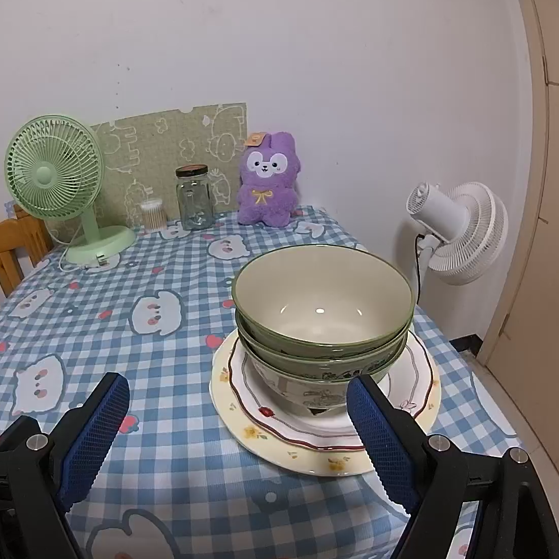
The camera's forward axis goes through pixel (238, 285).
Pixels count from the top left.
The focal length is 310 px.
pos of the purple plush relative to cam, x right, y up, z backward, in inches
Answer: [2.7, 10.7, -25.0]
